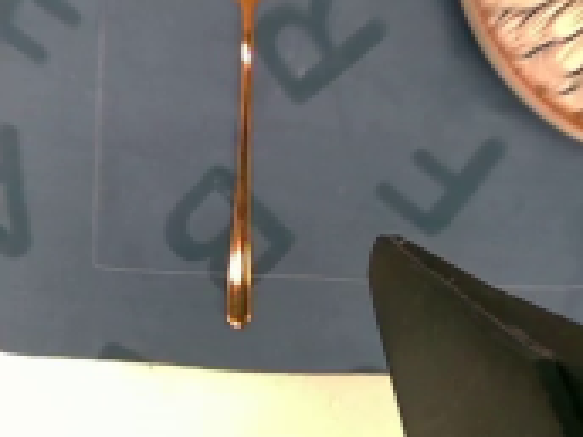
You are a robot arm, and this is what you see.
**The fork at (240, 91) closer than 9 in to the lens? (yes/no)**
No

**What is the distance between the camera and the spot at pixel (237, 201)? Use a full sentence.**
The depth of the spot at pixel (237, 201) is 12.5 in.

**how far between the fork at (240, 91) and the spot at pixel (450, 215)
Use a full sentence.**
The direct distance between the fork at (240, 91) and the spot at pixel (450, 215) works out to 4.6 in.

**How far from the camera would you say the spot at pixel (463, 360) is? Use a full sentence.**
The distance from the camera to the spot at pixel (463, 360) is 4.1 in.

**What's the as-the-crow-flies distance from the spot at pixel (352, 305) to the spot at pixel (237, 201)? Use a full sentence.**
The spot at pixel (352, 305) and the spot at pixel (237, 201) sit about 3.0 in from each other.

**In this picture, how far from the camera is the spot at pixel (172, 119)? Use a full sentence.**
The camera sees the spot at pixel (172, 119) at a depth of 12.1 in.

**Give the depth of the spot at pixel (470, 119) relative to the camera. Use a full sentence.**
The spot at pixel (470, 119) has a depth from the camera of 13.0 in.

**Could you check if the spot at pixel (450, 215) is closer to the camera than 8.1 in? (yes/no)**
No

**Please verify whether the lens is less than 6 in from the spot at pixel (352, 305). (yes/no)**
No

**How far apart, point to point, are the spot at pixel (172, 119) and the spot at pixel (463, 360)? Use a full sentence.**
Measured in 3D, the distance from the spot at pixel (172, 119) to the spot at pixel (463, 360) is 9.0 in.

